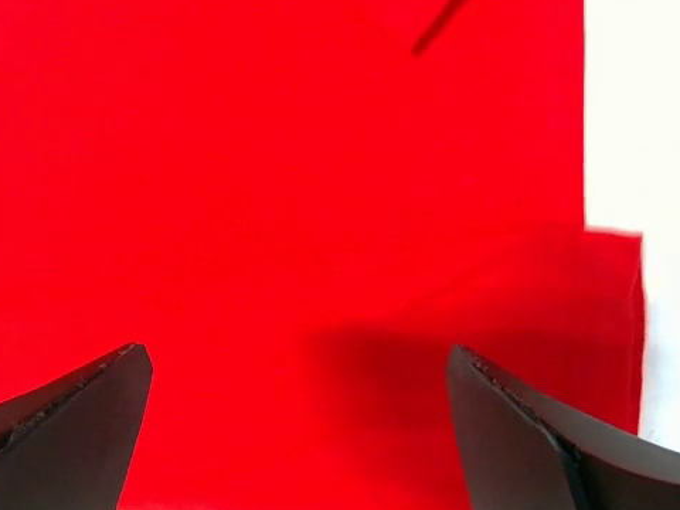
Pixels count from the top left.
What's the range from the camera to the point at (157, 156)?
24.5 cm

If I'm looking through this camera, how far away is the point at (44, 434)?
9.0 cm

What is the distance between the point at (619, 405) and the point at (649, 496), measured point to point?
16.6 cm

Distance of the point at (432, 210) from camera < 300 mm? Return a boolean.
true

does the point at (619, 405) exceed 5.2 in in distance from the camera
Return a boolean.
true

